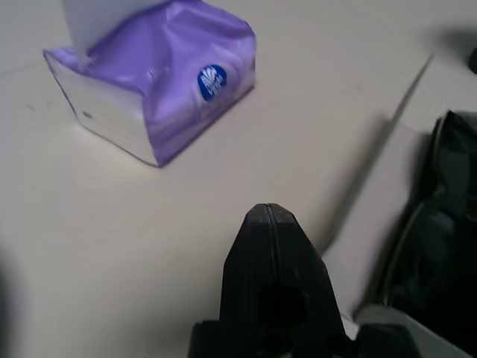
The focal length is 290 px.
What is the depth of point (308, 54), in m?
0.287
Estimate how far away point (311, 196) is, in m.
0.175
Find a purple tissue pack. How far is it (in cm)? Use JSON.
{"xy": [147, 87], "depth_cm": 16.3}
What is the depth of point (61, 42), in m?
0.328
